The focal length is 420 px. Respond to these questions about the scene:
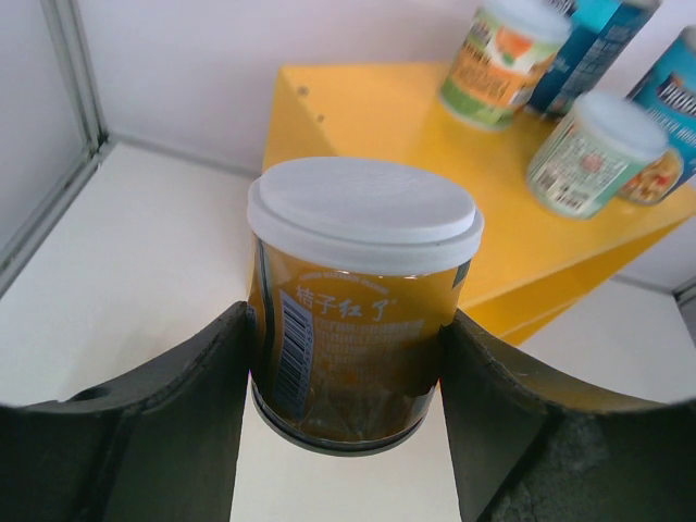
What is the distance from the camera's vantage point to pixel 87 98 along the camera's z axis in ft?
2.179

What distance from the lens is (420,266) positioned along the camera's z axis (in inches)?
3.89

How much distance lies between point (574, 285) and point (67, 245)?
0.674m

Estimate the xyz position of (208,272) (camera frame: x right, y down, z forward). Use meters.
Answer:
(-0.207, 0.015, 0.612)

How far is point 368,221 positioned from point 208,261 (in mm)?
568

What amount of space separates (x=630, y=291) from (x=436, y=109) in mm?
703

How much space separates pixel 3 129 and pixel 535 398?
69.2 centimetres

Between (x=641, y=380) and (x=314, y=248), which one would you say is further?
(x=641, y=380)

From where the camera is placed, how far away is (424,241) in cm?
9.9

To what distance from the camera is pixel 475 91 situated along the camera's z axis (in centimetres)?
34.7

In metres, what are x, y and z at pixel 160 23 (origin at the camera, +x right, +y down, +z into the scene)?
(-0.262, -0.328, 0.576)

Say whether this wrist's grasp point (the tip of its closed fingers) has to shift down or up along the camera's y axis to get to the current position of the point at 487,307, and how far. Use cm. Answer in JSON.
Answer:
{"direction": "down", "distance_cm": 3.1}

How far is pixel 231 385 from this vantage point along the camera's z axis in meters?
0.113

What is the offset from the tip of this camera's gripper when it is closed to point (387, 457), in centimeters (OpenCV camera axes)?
(4.8, 22.6, 37.8)

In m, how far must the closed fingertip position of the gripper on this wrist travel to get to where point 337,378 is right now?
0.040

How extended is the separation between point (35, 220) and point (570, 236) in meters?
0.695

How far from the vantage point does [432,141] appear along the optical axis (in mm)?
334

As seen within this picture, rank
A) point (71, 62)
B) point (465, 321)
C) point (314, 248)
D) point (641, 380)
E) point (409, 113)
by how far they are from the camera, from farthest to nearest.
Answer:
point (641, 380)
point (71, 62)
point (409, 113)
point (465, 321)
point (314, 248)

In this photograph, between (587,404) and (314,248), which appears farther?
(314,248)

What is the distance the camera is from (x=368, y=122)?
0.326m

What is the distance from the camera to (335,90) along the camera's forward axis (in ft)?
1.112

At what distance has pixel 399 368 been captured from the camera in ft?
0.371

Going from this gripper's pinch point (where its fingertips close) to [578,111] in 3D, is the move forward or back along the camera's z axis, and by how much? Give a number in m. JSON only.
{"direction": "forward", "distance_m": 0.137}

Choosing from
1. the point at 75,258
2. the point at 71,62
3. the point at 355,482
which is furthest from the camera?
the point at 71,62

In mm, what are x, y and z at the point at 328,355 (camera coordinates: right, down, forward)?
(-6, 24, 108)

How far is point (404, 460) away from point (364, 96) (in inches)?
16.99

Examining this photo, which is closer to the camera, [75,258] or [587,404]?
[587,404]
